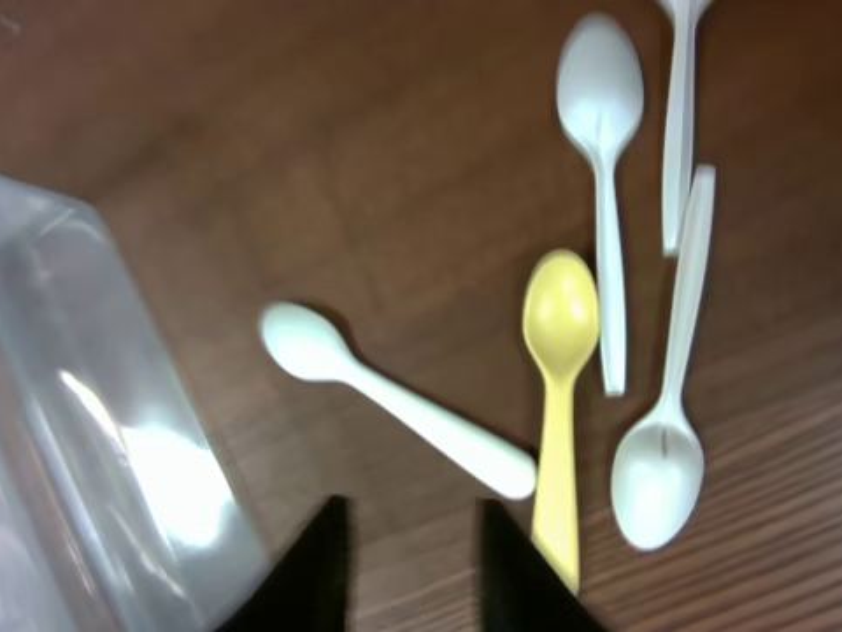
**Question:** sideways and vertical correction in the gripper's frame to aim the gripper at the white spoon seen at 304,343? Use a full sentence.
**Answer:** In gripper coordinates, pointing the fingers straight at the white spoon seen at 304,343 calls for a shift of 5.7 centimetres to the left and 6.2 centimetres down.

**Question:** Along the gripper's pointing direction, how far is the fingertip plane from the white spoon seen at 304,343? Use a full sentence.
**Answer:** The forward offset of the white spoon seen at 304,343 from the gripper's fingertips along the gripper's pointing direction is 18.4 centimetres.

